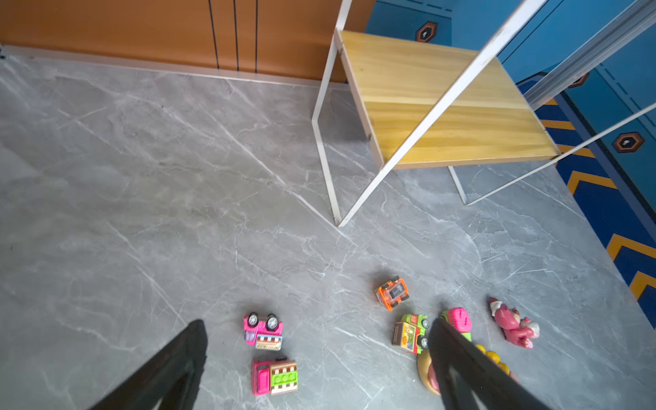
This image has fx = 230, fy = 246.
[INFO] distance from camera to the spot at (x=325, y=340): 302 millimetres
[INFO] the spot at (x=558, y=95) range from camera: 643 millimetres
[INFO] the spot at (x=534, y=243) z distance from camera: 470 millimetres
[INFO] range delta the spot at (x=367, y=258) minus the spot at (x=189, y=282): 74 millimetres
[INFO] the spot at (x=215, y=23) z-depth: 394 millimetres
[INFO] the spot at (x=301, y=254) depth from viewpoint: 338 millimetres
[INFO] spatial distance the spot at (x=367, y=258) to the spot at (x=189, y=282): 249 millimetres
